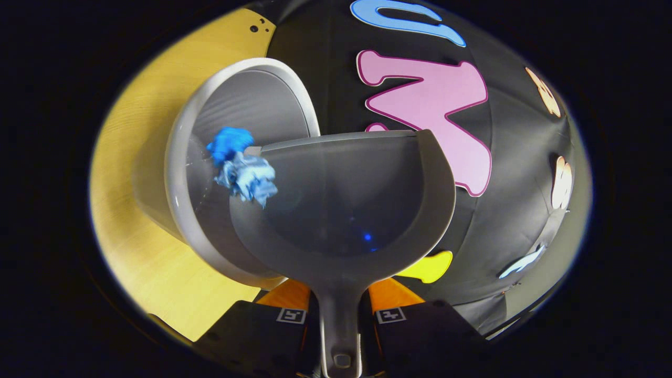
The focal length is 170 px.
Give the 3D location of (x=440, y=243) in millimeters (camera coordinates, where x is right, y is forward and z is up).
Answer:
(264, 355, -147)

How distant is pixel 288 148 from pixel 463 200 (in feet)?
1.22

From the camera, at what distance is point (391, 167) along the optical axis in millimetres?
154

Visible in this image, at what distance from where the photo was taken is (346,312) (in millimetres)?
78

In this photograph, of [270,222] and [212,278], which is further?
[212,278]

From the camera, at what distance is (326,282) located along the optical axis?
0.344 ft

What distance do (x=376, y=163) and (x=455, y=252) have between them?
42.4 centimetres

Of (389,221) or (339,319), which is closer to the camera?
(339,319)

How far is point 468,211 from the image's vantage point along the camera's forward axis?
30.9 cm

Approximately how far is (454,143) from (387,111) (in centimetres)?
15.2

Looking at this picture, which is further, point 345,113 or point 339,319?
point 345,113

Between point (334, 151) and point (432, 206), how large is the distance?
0.11 metres

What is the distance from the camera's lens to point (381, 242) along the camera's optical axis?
14.5 cm

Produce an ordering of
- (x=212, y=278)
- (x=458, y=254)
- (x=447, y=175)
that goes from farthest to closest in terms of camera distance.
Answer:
(x=458, y=254) > (x=212, y=278) > (x=447, y=175)

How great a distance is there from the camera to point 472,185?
28.0 centimetres

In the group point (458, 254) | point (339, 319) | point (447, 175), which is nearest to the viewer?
point (339, 319)

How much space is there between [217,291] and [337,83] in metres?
0.60

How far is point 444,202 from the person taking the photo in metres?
0.12

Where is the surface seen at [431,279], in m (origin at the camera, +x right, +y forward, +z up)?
(0.300, 0.407, -0.308)

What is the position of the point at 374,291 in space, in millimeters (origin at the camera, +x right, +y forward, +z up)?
(24, 91, -72)

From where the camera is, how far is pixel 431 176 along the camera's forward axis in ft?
0.47

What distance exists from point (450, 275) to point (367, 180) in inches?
20.49

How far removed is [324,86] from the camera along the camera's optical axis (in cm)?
29.4
